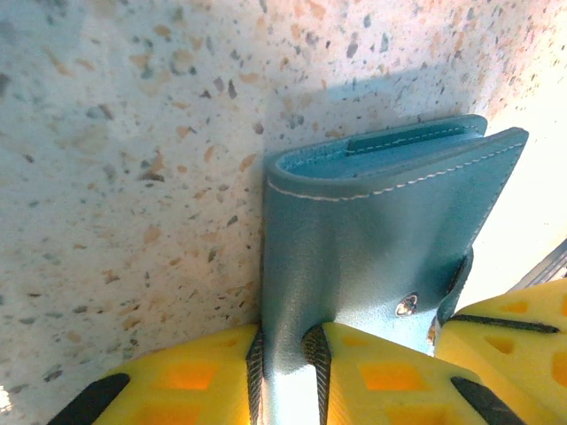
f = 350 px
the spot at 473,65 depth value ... 9.9 centimeters
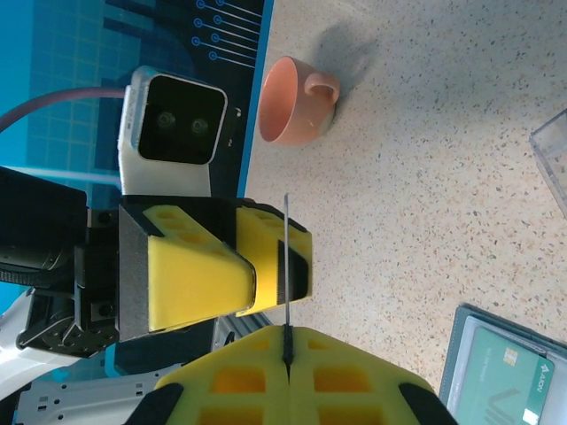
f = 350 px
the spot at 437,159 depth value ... 32.8 centimeters
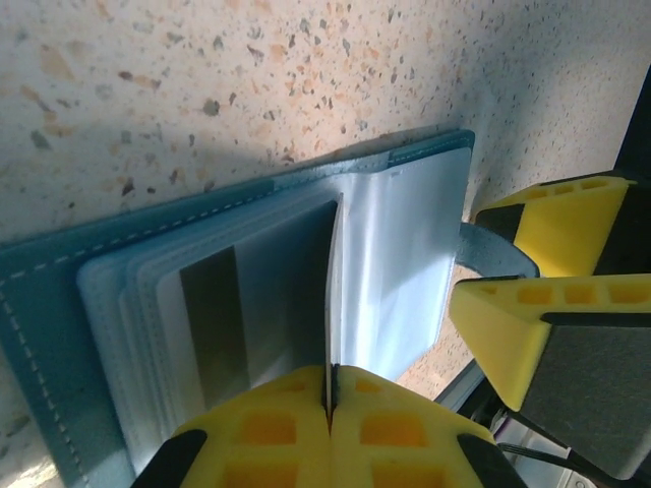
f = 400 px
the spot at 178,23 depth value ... 7.1 centimeters
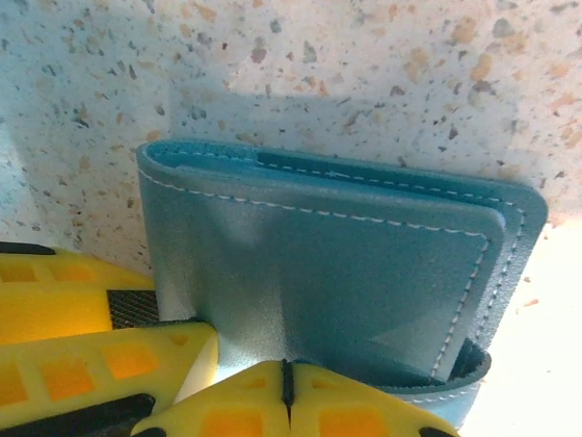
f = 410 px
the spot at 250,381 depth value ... 7.8 centimeters
